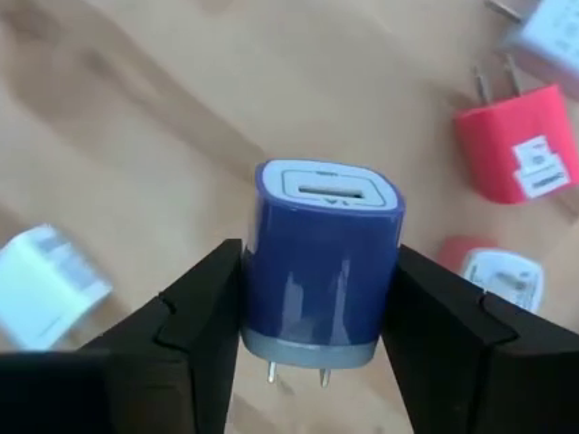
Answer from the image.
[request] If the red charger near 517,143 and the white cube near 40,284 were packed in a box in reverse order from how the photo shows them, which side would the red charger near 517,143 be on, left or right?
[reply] left
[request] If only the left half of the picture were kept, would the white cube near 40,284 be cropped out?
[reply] no
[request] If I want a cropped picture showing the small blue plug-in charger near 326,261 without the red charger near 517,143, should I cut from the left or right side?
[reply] right
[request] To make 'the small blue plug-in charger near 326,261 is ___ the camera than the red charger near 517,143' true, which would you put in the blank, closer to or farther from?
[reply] closer to
